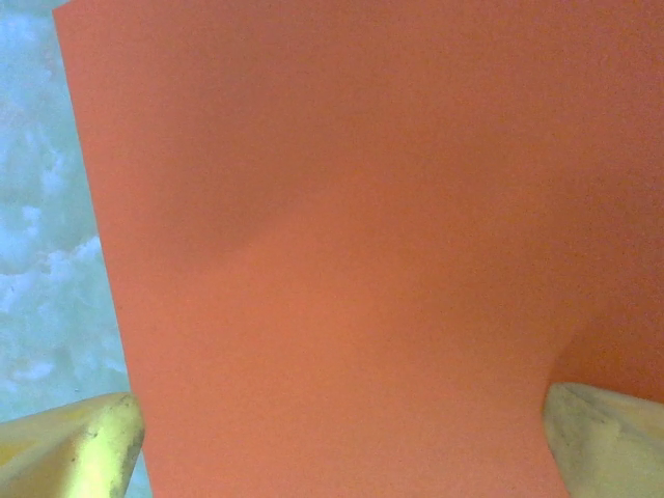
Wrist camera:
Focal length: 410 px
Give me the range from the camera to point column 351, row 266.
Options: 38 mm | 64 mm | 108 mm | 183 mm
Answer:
108 mm
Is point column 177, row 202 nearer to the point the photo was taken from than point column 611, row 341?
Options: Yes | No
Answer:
No
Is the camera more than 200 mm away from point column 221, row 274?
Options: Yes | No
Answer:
No
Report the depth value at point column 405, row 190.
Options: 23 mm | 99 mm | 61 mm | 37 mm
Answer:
99 mm
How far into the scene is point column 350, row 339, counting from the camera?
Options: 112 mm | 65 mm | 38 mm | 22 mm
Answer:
112 mm
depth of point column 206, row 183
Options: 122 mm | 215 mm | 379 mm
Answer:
122 mm
